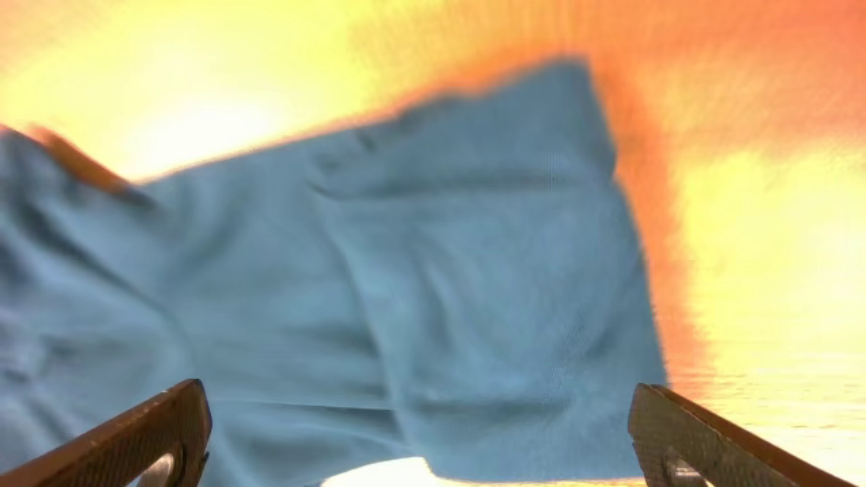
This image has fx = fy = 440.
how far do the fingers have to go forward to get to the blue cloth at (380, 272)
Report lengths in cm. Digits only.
13.5

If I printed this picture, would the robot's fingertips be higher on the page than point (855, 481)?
yes

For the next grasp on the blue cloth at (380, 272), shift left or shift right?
left

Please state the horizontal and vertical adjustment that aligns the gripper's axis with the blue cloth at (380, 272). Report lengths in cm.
left: 2.6, down: 4.1

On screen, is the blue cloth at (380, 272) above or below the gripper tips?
above

